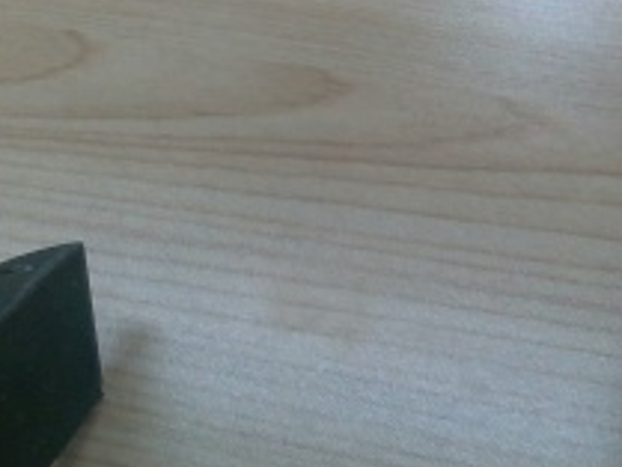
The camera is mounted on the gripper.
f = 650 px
From this vantage point, how far off is point x=257, y=251 in meters? Reply in plain English.
Along the camera's viewing axis, point x=257, y=251 is 0.107 m out.
I need to know which of point x=510, y=28 and point x=209, y=394 is farther from the camera. Reply in plain English.
Seen from the camera, of point x=510, y=28 and point x=209, y=394 the further one is point x=510, y=28.
Quick one: depth of point x=433, y=233 in meters? Reply in plain English.
Point x=433, y=233 is at a depth of 0.107 m.
For this image, determine the depth of point x=400, y=55. Give it in meters. Reply in plain English.
The camera's distance to point x=400, y=55 comes out to 0.125 m.
how far apart point x=203, y=34 and point x=257, y=251
Give it in meters. Reply in plain English.
The direct distance between point x=203, y=34 and point x=257, y=251 works out to 0.050 m.
What is the distance between the camera and point x=203, y=34 in meters? Reply in plain English.
The depth of point x=203, y=34 is 0.130 m.
How far from the camera would you say point x=266, y=141 is in meters? Reply in plain English.
The camera depth at point x=266, y=141 is 0.117 m.
